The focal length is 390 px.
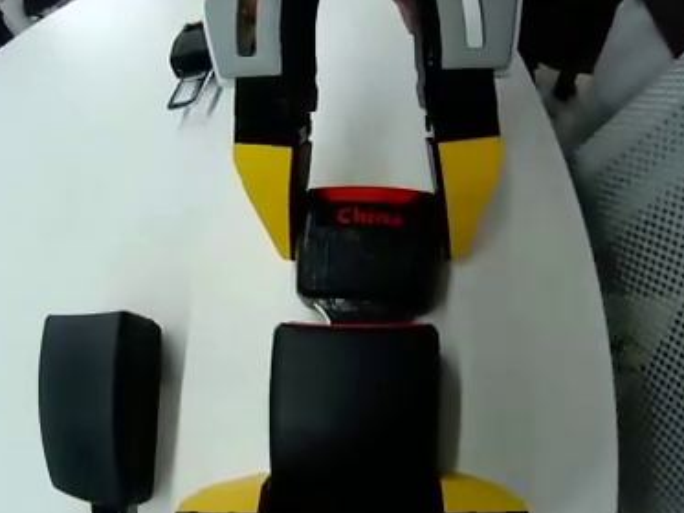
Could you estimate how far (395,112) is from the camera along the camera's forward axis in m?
0.189

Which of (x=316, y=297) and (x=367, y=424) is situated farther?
(x=316, y=297)

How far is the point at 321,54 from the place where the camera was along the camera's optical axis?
21.9 centimetres

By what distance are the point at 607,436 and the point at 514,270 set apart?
7.9 centimetres

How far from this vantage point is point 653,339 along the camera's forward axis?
0.422 feet

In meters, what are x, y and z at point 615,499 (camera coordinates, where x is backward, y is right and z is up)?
(-0.100, 0.107, -0.091)

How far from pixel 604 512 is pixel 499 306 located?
0.096 metres

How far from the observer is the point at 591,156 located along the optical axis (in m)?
0.163

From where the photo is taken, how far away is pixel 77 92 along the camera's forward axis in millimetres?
253

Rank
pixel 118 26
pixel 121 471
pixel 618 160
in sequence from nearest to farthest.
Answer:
pixel 121 471
pixel 618 160
pixel 118 26

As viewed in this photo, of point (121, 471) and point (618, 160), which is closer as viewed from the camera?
point (121, 471)

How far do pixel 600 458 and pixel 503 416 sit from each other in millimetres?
47

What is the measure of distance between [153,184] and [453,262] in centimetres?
15.5

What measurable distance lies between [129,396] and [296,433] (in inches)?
2.58

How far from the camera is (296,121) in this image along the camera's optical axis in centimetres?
12.1

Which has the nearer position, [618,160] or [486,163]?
[486,163]

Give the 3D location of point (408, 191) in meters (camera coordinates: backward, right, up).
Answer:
(-0.137, 0.024, 0.024)

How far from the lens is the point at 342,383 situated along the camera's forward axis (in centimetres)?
10.4

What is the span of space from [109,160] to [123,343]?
14.0cm

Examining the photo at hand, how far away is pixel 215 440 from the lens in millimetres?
129

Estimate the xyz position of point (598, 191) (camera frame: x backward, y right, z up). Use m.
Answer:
(-0.160, 0.126, 0.035)

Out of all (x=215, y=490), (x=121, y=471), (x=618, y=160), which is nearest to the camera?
(x=215, y=490)

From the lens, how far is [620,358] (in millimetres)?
146
